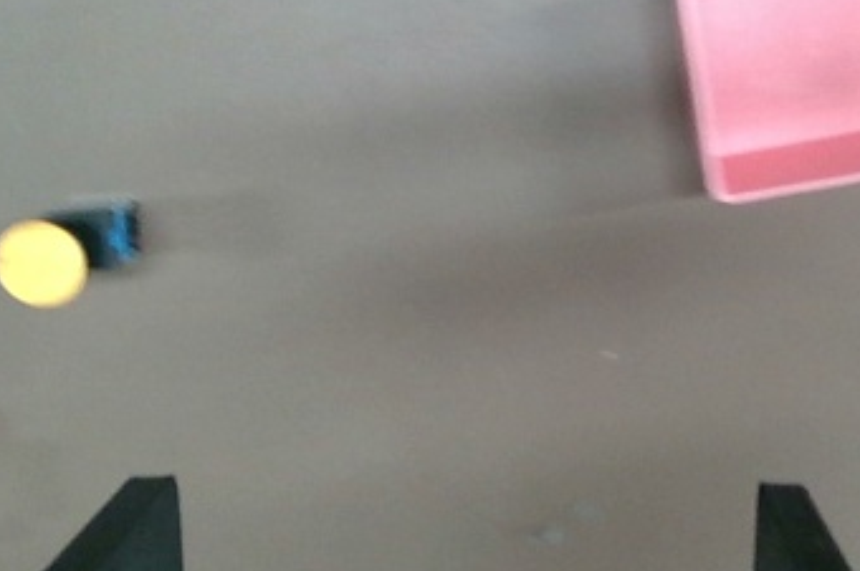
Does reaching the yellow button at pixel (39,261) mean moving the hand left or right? Left.
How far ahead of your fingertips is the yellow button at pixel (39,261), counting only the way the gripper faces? 277 millimetres.
